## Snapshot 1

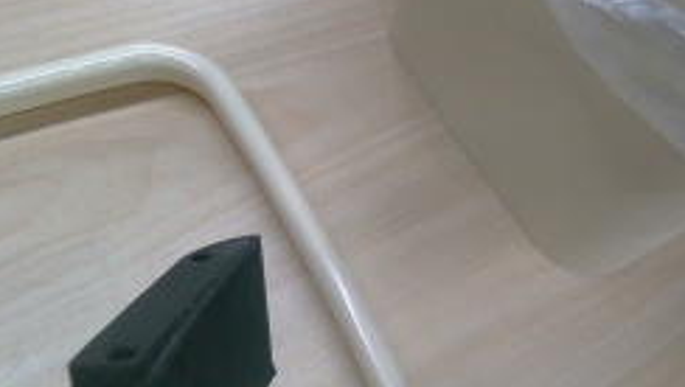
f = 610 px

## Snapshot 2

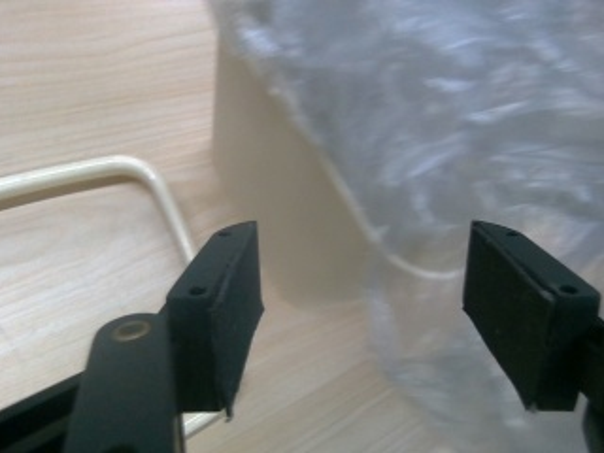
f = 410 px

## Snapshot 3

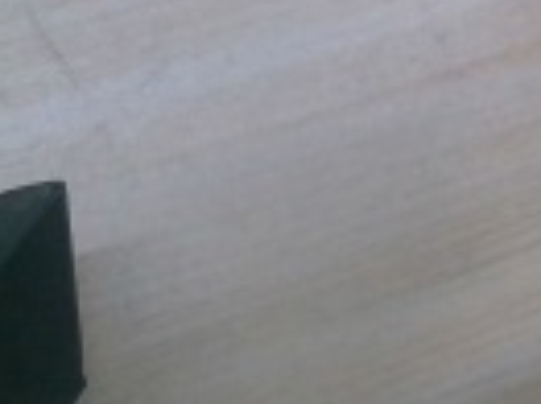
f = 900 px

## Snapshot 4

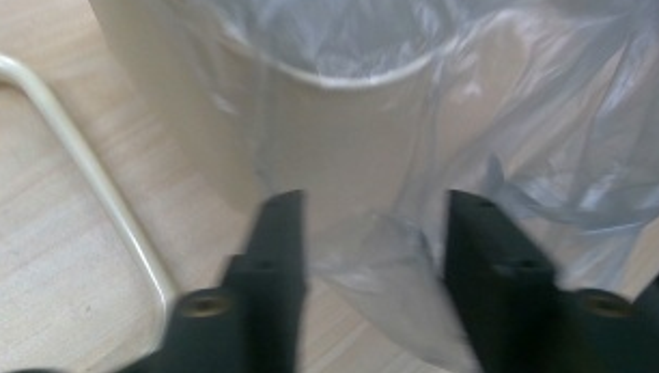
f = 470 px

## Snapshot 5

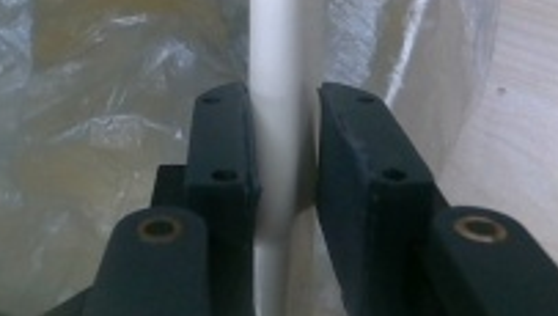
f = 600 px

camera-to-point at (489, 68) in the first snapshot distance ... 19 centimeters
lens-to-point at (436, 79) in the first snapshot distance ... 22 centimeters
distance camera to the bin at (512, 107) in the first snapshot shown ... 19 centimeters
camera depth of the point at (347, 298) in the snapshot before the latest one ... 22 centimeters
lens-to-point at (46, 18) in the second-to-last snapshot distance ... 23 centimeters
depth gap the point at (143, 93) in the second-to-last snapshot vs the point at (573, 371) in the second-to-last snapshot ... 16 centimeters
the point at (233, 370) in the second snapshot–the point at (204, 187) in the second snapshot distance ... 20 centimeters
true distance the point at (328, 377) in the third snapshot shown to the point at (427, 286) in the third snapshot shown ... 2 centimeters
